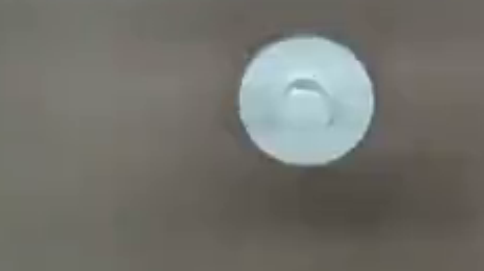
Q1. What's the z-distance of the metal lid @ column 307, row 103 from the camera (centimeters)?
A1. roughly 36.2 centimeters

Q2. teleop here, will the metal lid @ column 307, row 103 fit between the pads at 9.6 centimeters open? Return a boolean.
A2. true

